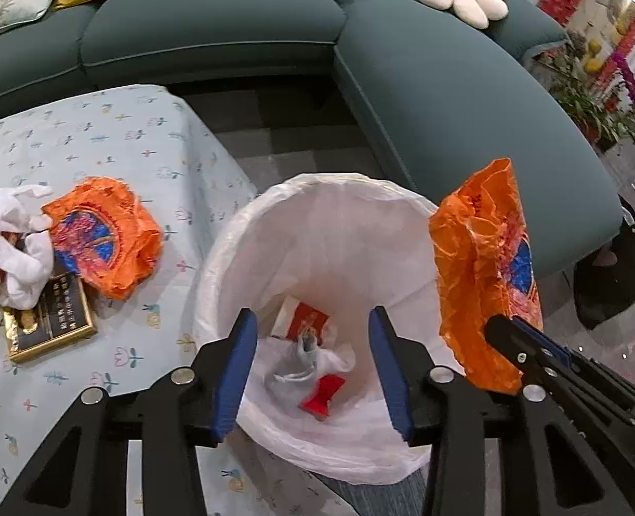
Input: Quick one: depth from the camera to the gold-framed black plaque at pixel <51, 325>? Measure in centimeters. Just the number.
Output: 18.2
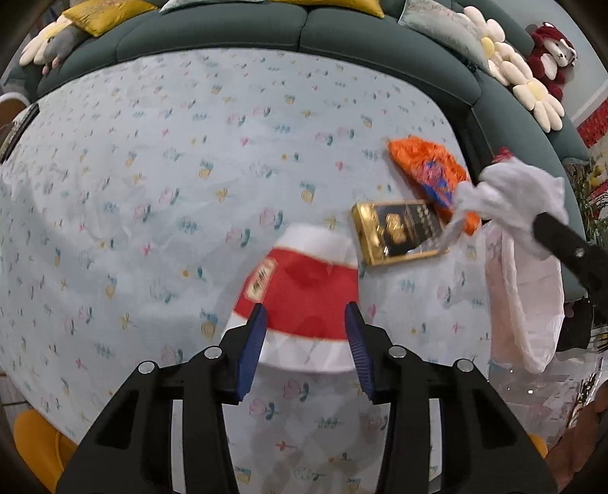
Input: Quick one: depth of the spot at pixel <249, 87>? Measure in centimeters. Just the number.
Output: 24.2
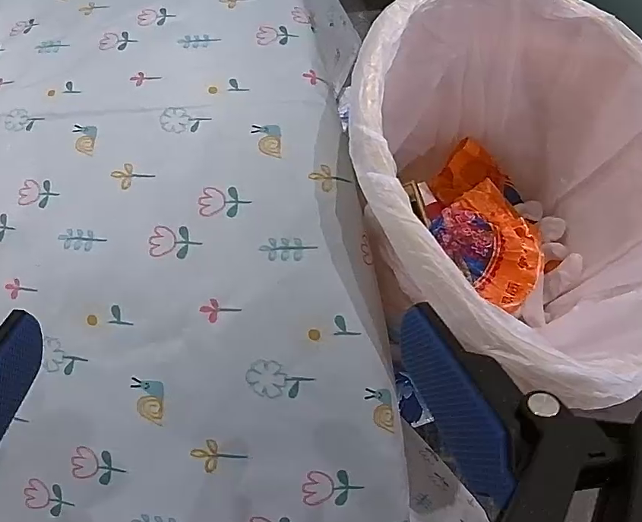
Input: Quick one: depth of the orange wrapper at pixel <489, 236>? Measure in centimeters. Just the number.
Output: 32.7
